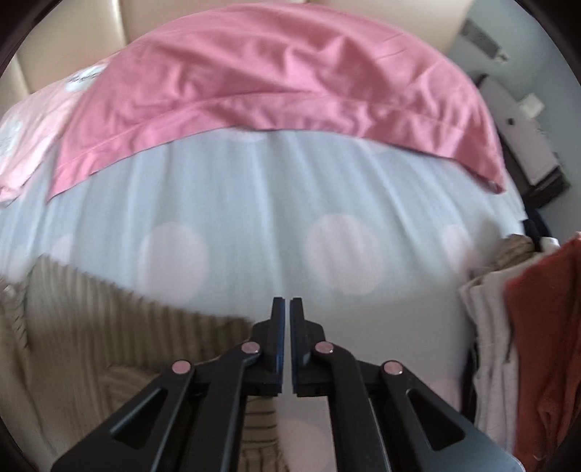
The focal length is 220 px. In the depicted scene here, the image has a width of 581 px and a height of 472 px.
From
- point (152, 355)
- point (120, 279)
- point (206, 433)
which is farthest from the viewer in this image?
point (120, 279)

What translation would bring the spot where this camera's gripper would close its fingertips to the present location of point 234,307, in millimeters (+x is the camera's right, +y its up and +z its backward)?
(-41, -7, -30)

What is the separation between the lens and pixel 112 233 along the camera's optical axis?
0.556 ft

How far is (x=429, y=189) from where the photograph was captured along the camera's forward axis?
22.8 cm

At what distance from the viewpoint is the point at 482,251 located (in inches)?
8.03

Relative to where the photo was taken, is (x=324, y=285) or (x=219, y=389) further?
(x=324, y=285)

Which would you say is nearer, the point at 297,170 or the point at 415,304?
the point at 415,304

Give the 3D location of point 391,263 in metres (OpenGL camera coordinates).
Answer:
(0.091, -0.013, -0.185)

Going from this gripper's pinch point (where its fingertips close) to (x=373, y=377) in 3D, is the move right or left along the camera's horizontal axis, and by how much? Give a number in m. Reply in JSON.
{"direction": "right", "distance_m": 0.028}

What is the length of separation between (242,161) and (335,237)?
11.8cm

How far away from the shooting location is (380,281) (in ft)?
0.583

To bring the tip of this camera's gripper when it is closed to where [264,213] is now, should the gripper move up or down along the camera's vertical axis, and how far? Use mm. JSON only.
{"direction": "up", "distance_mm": 66}

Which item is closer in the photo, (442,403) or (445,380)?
(442,403)

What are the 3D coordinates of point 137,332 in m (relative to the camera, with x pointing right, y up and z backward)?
(-0.114, -0.064, -0.135)

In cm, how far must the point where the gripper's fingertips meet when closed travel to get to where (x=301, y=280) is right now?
4.5

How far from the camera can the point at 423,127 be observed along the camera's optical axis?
0.746 ft

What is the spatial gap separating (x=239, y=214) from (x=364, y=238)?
0.110 metres

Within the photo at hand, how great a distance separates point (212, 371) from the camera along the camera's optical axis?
0.067m

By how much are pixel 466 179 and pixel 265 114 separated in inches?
11.75

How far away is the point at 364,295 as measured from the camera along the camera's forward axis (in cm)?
17.2

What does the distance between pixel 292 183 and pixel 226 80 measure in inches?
5.68

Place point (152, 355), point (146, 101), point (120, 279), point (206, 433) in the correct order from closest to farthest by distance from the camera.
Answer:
point (206, 433) → point (152, 355) → point (120, 279) → point (146, 101)

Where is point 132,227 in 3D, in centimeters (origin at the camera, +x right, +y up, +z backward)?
(-14.6, 1.9, -17.4)

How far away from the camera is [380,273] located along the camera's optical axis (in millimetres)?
180

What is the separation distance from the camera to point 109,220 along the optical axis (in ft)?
0.571

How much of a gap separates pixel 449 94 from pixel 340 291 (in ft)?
0.989

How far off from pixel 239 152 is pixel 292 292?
152mm
